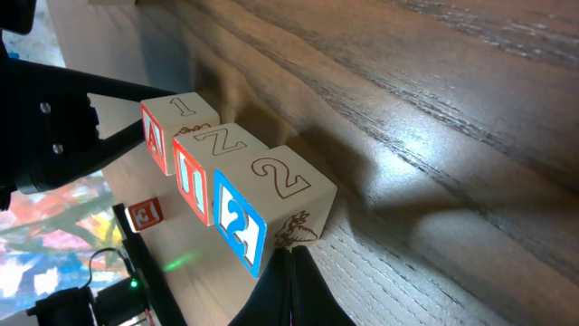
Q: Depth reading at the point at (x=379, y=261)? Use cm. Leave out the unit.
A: 9.3
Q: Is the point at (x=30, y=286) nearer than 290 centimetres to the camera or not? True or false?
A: True
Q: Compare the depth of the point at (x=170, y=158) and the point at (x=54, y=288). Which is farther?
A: point at (x=54, y=288)
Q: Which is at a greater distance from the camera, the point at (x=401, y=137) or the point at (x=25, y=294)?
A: point at (x=25, y=294)
